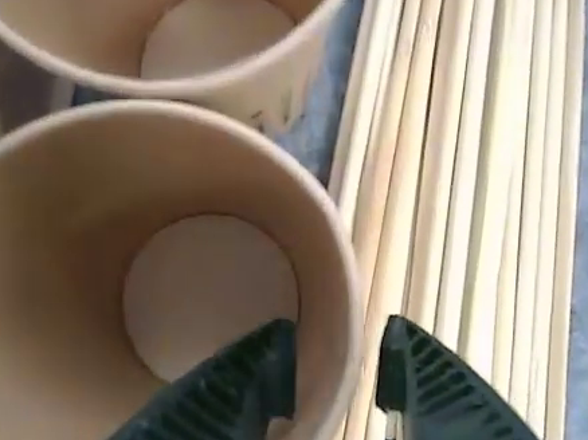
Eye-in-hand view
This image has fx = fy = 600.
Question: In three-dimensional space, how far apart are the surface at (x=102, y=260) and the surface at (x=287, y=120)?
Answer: Estimated: 6.4 cm.

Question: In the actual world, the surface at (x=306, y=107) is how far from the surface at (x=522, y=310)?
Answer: Roughly 9.1 cm.

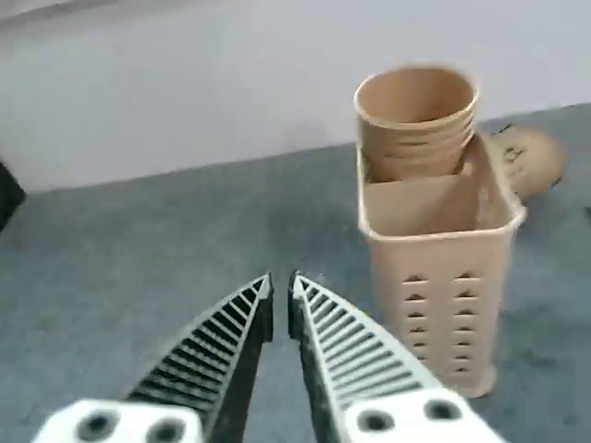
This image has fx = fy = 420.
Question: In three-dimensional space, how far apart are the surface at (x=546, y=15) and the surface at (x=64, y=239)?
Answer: Estimated: 61.1 cm.

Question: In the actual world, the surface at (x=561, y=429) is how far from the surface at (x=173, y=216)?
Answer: Roughly 41.2 cm.

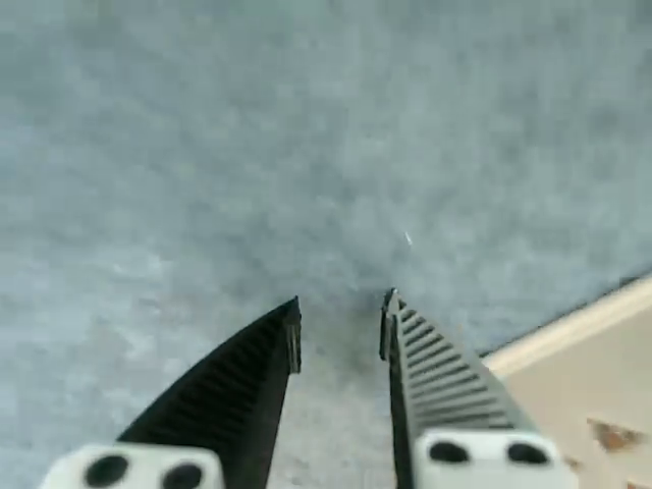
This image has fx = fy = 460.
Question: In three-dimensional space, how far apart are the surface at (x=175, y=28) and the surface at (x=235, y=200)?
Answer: Estimated: 3.9 cm.

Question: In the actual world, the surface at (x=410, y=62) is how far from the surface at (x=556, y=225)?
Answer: Roughly 5.4 cm.

